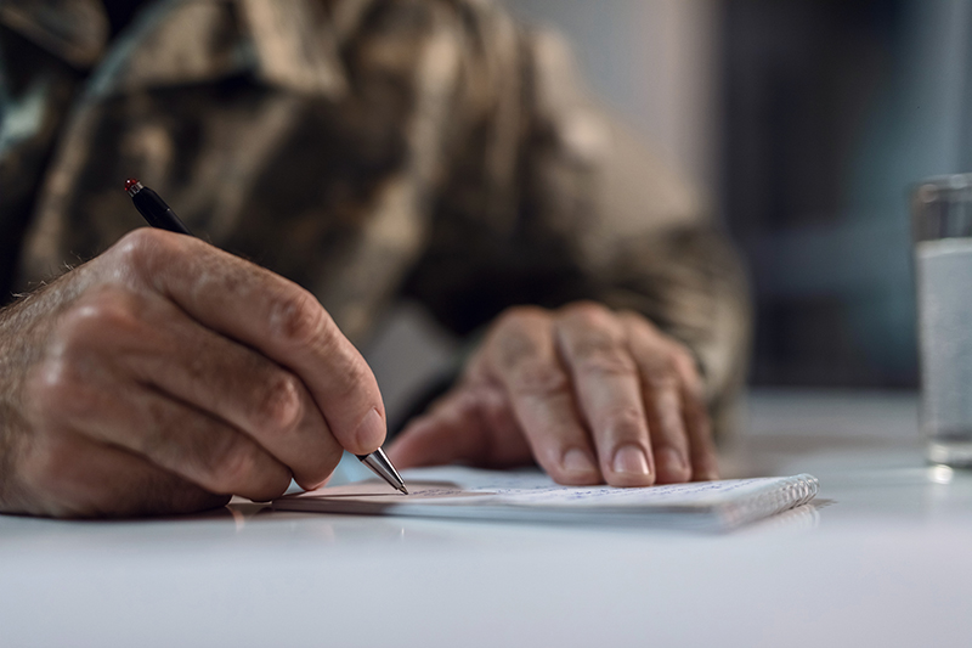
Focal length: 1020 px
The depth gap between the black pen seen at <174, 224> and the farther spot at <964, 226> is 5.7 centimeters.
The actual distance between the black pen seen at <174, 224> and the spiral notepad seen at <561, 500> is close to 15.8 centimeters.
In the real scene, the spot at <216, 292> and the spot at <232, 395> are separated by 3.1 centimeters, point to point.
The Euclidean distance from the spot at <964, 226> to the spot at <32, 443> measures 34.4 centimeters.
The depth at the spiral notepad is 30.2 centimeters.
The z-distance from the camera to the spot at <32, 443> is 30.2 centimeters.
